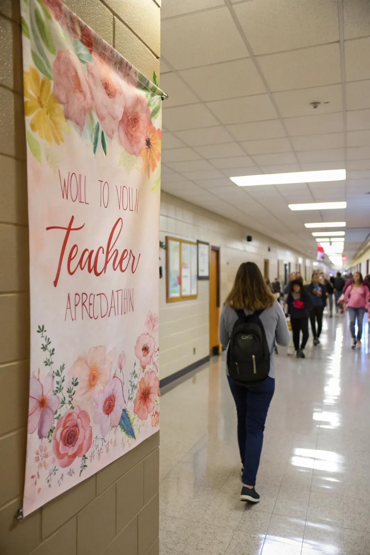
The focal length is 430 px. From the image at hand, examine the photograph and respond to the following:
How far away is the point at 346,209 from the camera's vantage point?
799cm

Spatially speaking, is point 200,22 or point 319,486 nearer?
point 200,22

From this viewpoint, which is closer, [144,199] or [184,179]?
[144,199]

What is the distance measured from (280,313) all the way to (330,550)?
1325mm

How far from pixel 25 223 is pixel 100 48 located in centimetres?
63

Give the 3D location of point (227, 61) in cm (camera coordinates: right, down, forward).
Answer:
(25, -129, 257)

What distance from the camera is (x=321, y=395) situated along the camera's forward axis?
17.2 feet

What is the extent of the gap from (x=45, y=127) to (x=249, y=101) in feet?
7.78

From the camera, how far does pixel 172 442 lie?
381 cm

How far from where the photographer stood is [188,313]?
23.0ft

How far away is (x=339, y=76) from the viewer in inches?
107

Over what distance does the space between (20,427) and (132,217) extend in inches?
29.8

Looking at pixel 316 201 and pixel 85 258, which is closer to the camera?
pixel 85 258

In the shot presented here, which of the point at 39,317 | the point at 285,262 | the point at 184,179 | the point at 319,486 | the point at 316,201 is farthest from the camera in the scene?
the point at 285,262

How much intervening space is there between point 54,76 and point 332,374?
6.14m

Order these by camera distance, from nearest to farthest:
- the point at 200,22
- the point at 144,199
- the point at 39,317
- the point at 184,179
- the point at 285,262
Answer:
1. the point at 39,317
2. the point at 144,199
3. the point at 200,22
4. the point at 184,179
5. the point at 285,262

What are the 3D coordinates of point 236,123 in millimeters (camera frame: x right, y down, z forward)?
(426, -1281, 3588)

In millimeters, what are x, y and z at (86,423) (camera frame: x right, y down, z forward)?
(-291, 429, 1268)

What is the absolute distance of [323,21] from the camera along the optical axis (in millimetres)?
2154

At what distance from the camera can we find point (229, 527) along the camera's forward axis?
2.53 meters

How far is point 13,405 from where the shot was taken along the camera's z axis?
3.35ft

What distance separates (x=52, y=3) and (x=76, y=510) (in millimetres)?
1374

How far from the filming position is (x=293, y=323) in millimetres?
7543
